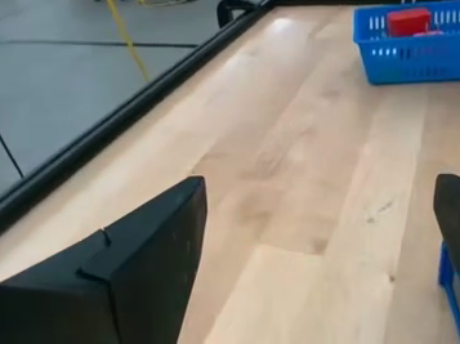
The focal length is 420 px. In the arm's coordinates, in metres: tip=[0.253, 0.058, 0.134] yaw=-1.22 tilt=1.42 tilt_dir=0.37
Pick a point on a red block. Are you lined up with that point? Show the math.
Red block: at (407, 21)
Going straight down, the gripper lands: below the picture
Offset right in the picture ≈ 0.122 m
Offset up in the picture ≈ 0.372 m
Picture right, in the arm's axes = (cos(yaw), sin(yaw)) = (cos(-1.22), sin(-1.22)) = (0.344, -0.939)
Picture up, in the arm's axes = (-sin(yaw), cos(yaw)) = (0.939, 0.344)
Move = offset right × picture right + offset up × picture up = 0.122 × (0.344, -0.939) + 0.372 × (0.939, 0.344) = (0.391, 0.013) m
Goal = tip + move = (0.253, 0.058) + (0.391, 0.013) = (0.644, 0.071) m
Distance to move = √(0.391² + 0.013²) = 0.391 m
Lined up (within 0.02 m)? 0.391 ≥ 0.02, so no
